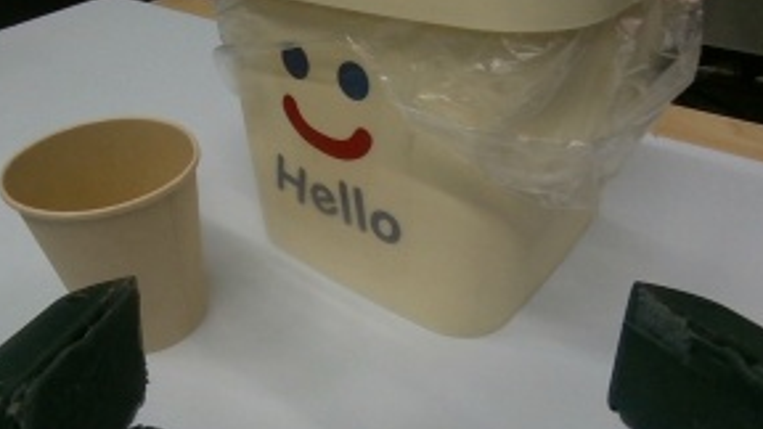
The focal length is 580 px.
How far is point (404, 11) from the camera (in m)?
0.168
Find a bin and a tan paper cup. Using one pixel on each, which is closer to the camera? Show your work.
Bin: at (454, 91), depth ~ 17.4 cm
Tan paper cup: at (99, 184), depth ~ 25.5 cm
Compare the depths: 17.4 < 25.5
Closer: bin
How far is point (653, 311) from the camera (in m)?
0.081
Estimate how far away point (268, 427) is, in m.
0.223
